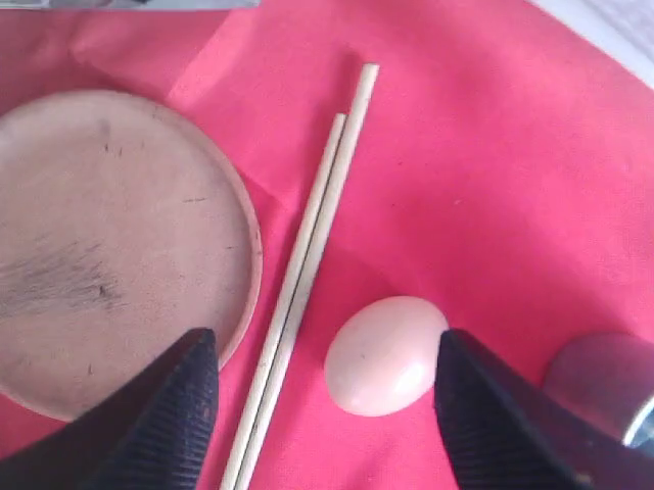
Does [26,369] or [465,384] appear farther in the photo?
[26,369]

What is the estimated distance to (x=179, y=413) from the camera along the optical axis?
92mm

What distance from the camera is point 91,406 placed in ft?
0.763

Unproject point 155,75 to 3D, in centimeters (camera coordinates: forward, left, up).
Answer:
(23.2, 7.7, 6.9)

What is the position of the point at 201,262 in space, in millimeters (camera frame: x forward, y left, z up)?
(230, 56, -17)

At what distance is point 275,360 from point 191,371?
5.53 inches

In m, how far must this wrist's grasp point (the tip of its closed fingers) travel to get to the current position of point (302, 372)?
0.120

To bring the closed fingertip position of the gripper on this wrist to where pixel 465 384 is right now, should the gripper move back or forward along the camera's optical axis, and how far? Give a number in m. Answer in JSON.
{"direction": "back", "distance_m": 0.021}

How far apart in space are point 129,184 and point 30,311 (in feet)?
0.246

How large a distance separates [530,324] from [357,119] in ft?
0.395

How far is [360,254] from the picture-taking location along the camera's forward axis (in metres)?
0.231

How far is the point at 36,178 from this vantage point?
232mm

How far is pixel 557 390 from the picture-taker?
0.713 ft

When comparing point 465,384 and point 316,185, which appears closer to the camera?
point 465,384

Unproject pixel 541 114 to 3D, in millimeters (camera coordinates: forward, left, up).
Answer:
(220, -94, 48)

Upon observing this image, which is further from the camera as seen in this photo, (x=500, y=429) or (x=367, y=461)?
(x=367, y=461)

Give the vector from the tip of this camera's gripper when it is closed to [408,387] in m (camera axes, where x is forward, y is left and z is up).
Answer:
(0.076, -0.031, -0.029)

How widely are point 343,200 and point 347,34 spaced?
0.074 metres

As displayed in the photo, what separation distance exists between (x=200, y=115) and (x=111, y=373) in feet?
0.411

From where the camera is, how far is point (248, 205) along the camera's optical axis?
0.220 metres

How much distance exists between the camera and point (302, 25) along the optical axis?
228mm

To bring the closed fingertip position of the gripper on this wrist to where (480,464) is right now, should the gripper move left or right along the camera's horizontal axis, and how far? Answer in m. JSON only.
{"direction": "right", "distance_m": 0.027}

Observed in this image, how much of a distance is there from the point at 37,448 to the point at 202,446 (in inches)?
1.67

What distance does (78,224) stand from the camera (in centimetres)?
23.2

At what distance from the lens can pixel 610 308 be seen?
0.225 m
